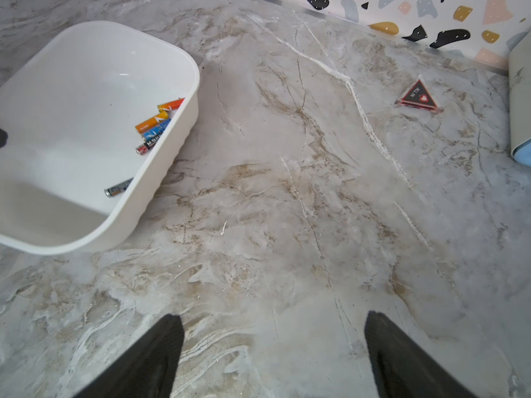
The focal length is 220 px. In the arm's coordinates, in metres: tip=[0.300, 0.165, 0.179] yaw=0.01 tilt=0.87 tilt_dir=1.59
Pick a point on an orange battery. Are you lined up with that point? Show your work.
Orange battery: pixel (152, 122)
Spot straight below the gripper: (276, 309)
Gap right in the image ≈ -0.173 m
Gap up in the image ≈ 0.217 m
Image right, in the arm's axes = (cos(yaw), sin(yaw)) = (cos(0.01), sin(0.01)) = (1.000, 0.010)
Image up, in the arm's axes = (-sin(yaw), cos(yaw)) = (-0.010, 1.000)
Move = gap right * image right + gap up * image up = -0.173 * (1.000, 0.010) + 0.217 * (-0.010, 1.000) = (-0.175, 0.215) m
Target = tip + move = (0.300, 0.165) + (-0.175, 0.215) = (0.125, 0.380) m
Distance to move = sqrt((-0.175)^2 + 0.215^2) = 0.277 m
Lined up (within 0.02 m)? 0.277 >= 0.02, so no
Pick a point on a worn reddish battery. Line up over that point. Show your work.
Worn reddish battery: pixel (139, 150)
Spot straight below the gripper: (276, 309)
Gap right in the image ≈ -0.186 m
Gap up in the image ≈ 0.179 m
Image right, in the arm's axes = (cos(yaw), sin(yaw)) = (cos(0.01), sin(0.01)) = (1.000, 0.010)
Image up, in the arm's axes = (-sin(yaw), cos(yaw)) = (-0.010, 1.000)
Move = gap right * image right + gap up * image up = -0.186 * (1.000, 0.010) + 0.179 * (-0.010, 1.000) = (-0.188, 0.177) m
Target = tip + move = (0.300, 0.165) + (-0.188, 0.177) = (0.112, 0.342) m
Distance to move = sqrt((-0.188)^2 + 0.177^2) = 0.258 m
Lined up before moving (within 0.02 m)? 0.258 >= 0.02, so no
